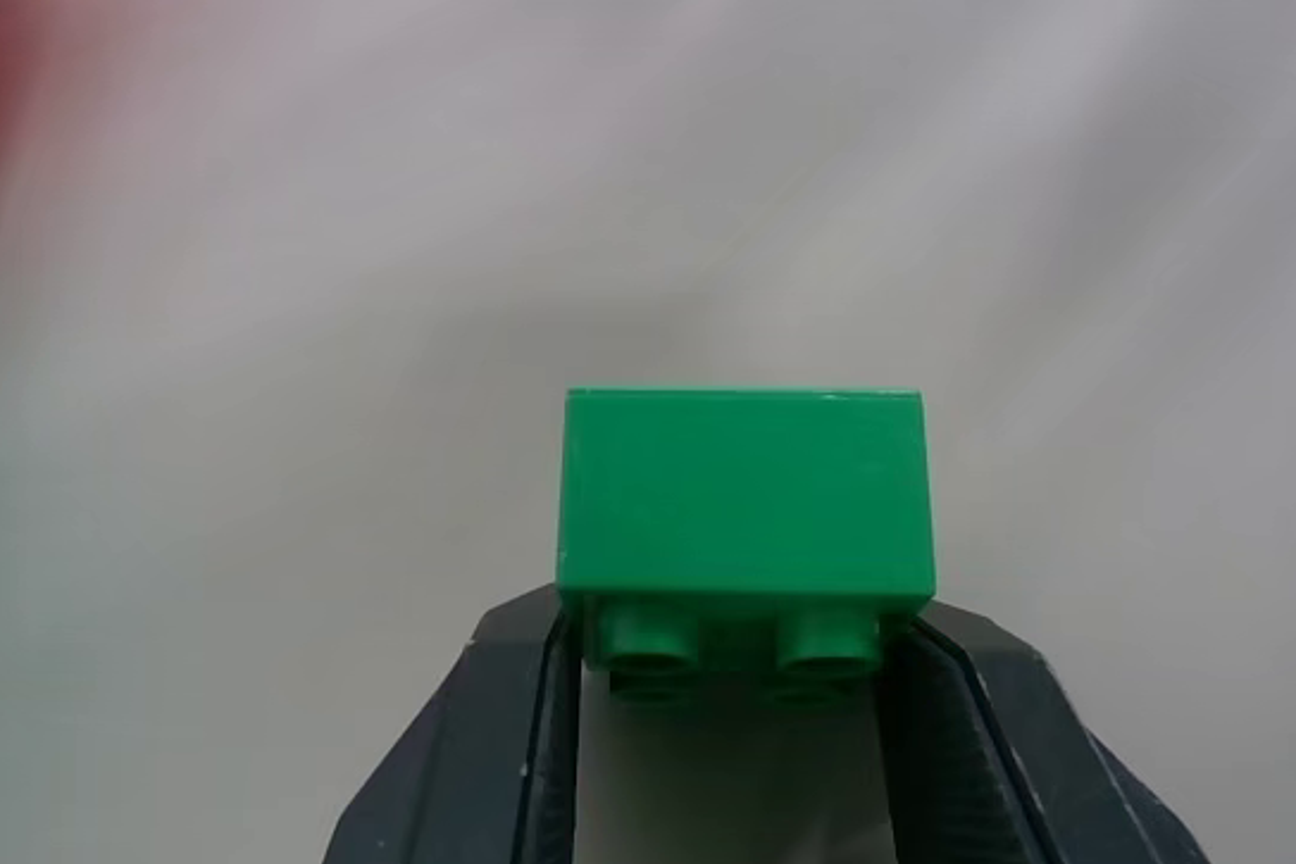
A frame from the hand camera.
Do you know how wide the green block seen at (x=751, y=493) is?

It measures about 0.033 meters.

